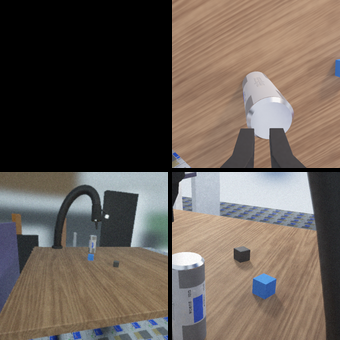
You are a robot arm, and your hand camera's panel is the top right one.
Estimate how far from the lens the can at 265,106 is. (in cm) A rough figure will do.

14 cm

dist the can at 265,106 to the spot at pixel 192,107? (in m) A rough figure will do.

0.19 m

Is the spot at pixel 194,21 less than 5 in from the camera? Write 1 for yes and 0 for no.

0

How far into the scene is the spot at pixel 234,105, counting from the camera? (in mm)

281 mm

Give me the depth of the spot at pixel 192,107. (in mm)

271 mm

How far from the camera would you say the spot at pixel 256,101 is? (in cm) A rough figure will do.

14 cm

